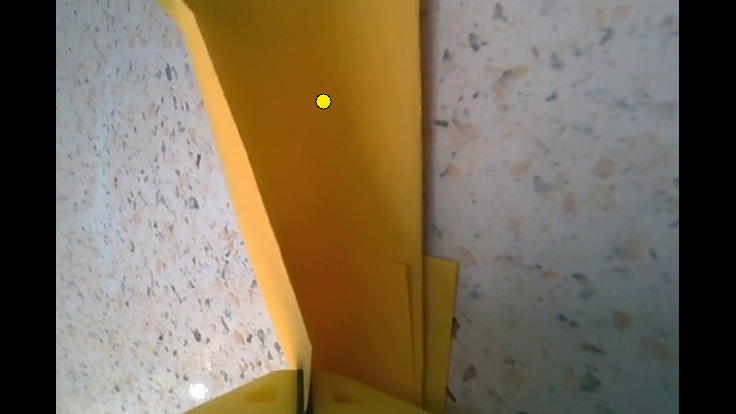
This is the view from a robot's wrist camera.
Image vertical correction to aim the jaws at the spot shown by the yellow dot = up
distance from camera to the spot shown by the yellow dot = 0.09 m
